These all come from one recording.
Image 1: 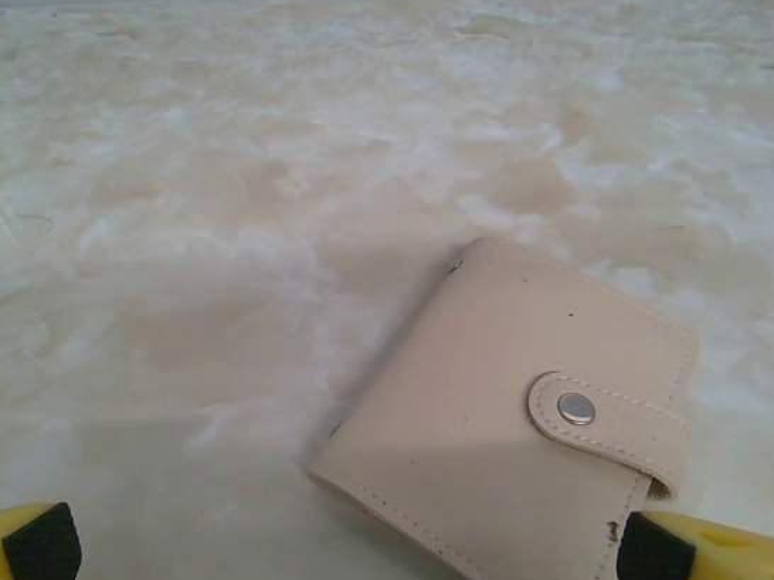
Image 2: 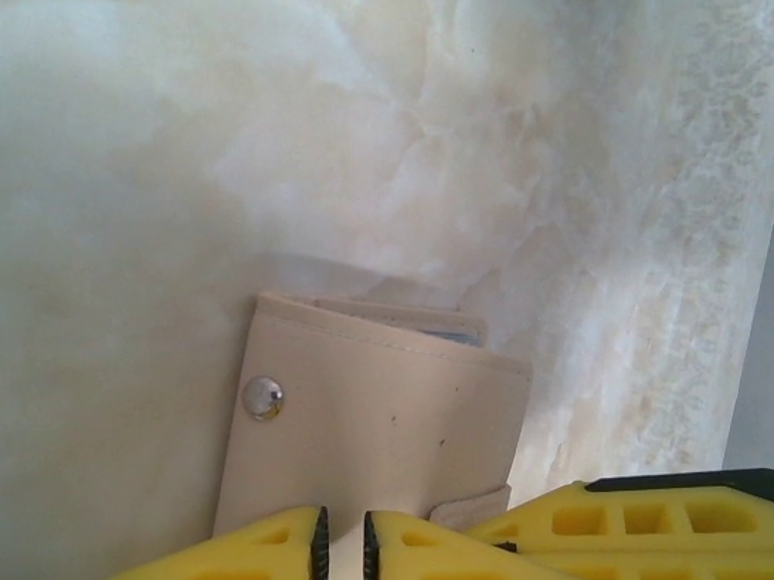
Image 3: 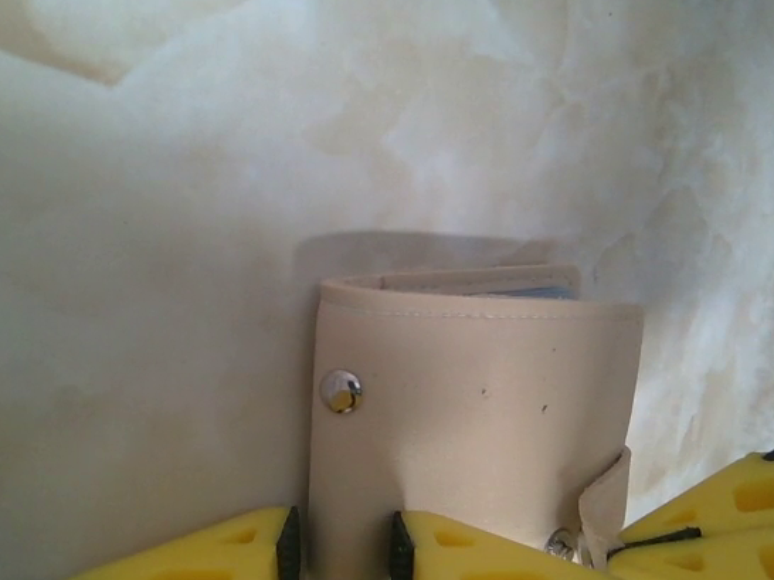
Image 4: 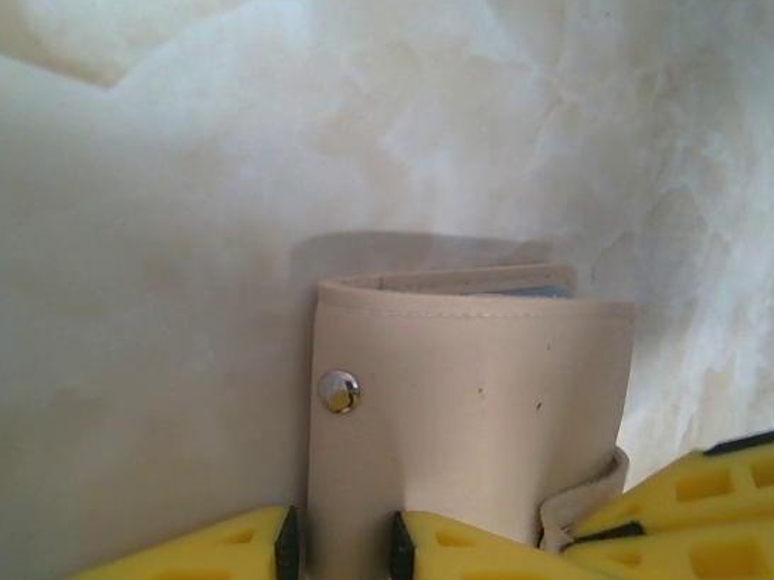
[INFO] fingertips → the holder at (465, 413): 2.9 cm
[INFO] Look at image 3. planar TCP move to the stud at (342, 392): left: 0.1 cm / up: 2.7 cm
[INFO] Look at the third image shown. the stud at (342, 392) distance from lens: 8.5 cm
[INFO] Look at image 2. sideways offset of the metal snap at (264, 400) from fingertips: left: 1.3 cm
